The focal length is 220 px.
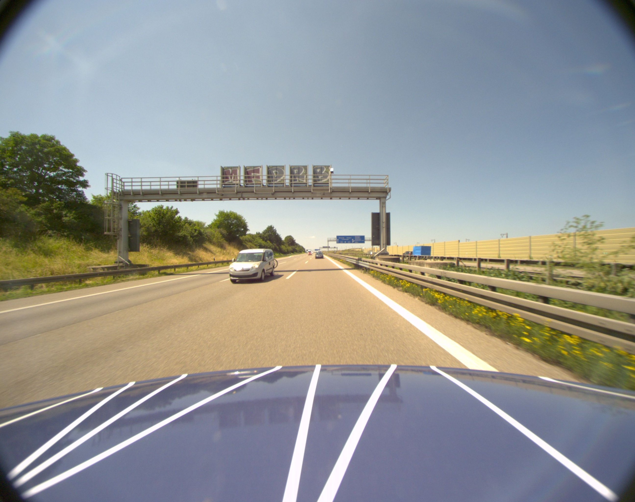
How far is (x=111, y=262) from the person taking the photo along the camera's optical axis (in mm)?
17832

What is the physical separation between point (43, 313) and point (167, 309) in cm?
396

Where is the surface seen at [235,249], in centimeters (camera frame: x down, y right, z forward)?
(-85, -1891, 5076)

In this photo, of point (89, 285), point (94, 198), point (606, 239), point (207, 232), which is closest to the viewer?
point (89, 285)

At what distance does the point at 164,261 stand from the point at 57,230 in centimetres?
825

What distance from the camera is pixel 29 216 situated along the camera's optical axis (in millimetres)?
16119

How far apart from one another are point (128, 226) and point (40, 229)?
5.75 metres

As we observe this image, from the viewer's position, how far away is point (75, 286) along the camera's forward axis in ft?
39.7

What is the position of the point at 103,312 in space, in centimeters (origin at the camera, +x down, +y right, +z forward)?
(182, -666, 690)

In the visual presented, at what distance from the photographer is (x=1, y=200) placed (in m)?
14.6

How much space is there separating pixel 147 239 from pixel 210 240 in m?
17.6

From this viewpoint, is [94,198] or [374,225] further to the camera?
[94,198]

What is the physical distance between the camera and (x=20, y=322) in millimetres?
6017

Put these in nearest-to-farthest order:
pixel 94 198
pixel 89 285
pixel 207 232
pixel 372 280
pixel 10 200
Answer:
pixel 372 280 → pixel 89 285 → pixel 10 200 → pixel 94 198 → pixel 207 232

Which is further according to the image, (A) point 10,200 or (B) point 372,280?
(A) point 10,200

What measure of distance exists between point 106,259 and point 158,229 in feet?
41.7

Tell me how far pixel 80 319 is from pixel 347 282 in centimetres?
959

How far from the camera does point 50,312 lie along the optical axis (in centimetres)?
704

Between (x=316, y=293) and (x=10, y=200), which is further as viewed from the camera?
(x=10, y=200)

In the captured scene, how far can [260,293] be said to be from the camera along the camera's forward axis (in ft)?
30.2

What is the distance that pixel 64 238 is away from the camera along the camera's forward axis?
18.1 m

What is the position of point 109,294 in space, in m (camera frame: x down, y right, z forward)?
(1.87, -9.49, 10.09)

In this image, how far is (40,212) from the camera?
17.5 m
